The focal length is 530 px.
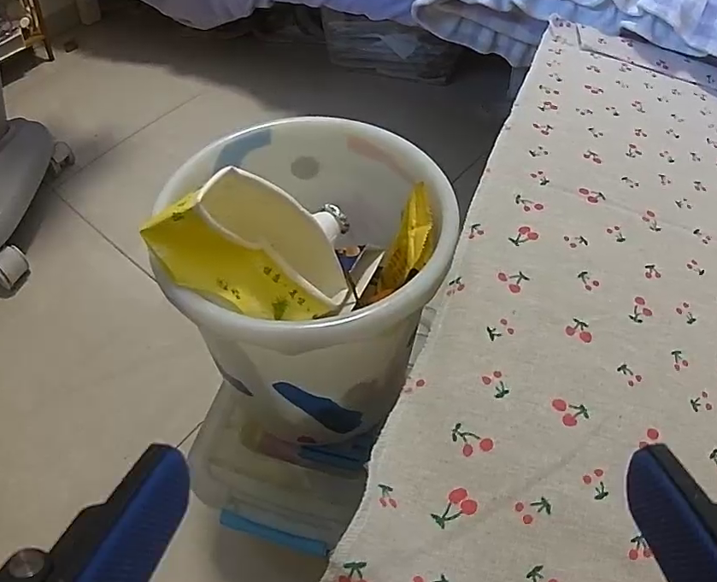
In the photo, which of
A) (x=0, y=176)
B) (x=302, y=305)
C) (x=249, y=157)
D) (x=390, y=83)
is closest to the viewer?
(x=302, y=305)

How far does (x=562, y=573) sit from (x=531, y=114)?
1.042 ft

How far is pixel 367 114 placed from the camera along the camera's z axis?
938mm

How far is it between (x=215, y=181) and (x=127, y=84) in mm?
1073

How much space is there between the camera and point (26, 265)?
69.4 centimetres

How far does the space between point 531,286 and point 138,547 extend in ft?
0.73

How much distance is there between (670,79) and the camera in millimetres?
421

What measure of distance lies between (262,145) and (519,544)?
304 millimetres

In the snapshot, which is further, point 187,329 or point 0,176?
point 0,176

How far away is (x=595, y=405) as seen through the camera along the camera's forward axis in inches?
8.26

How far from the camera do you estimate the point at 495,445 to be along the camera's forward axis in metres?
0.20

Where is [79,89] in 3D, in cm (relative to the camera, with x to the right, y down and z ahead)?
(-71.1, -50.3, 112.0)

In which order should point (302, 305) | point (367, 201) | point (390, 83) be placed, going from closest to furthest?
point (302, 305) → point (367, 201) → point (390, 83)

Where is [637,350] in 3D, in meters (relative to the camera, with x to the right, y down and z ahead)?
(0.134, 0.029, 0.228)

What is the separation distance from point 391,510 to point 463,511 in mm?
27

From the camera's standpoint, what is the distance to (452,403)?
21.5 cm

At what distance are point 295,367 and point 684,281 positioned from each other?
224 millimetres

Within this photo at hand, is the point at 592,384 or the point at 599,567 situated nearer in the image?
the point at 599,567

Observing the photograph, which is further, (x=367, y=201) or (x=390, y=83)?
(x=390, y=83)

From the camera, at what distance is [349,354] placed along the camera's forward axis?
0.28 meters

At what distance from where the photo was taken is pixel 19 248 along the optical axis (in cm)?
74.6

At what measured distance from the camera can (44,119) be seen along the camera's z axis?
3.412ft

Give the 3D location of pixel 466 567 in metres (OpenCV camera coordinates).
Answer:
(0.037, 0.099, 0.168)
